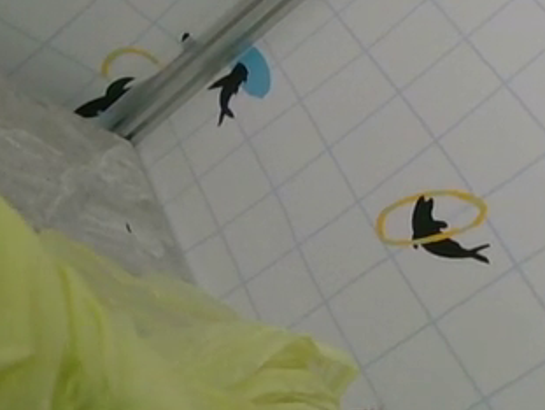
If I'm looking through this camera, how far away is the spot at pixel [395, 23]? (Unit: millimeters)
About 725 mm from the camera.

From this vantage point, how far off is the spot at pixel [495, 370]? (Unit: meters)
That's 0.574 m.

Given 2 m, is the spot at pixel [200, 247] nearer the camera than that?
Yes.

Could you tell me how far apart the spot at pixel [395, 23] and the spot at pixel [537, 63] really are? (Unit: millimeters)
approx 164 mm

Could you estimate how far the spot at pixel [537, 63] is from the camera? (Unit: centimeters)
Looks like 62.9 cm.

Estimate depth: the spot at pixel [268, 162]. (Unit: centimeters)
The camera is 76.1 cm from the spot at pixel [268, 162].

